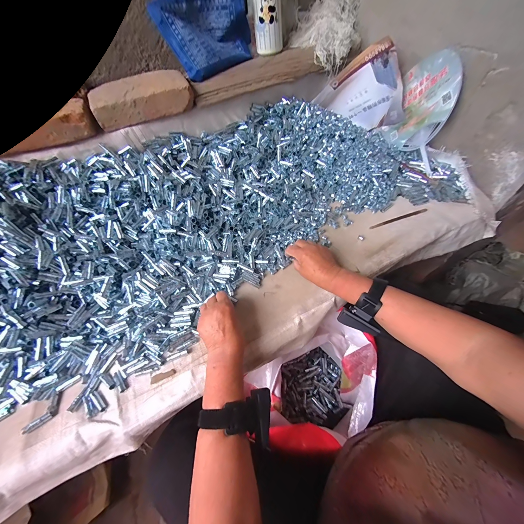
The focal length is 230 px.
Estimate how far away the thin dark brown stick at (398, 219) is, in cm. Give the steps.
Opposite edges: (368, 228), (427, 209)
Real size: about 15.3 cm
Size in the image = sqrt((427 - 368)^2 + (228 - 209)^2) = 62 px
Distance = focal length * real size / size in the image = 230 * 15.3 / 62 = 56.8 cm
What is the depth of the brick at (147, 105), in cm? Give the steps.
Opposite edges: (91, 111), (190, 85)
Real size: about 25.2 cm
Size in the image = sqrt((190 - 91)^2 + (111 - 85)^2) = 102 px
Distance = focal length * real size / size in the image = 230 * 25.2 / 102 = 56.8 cm
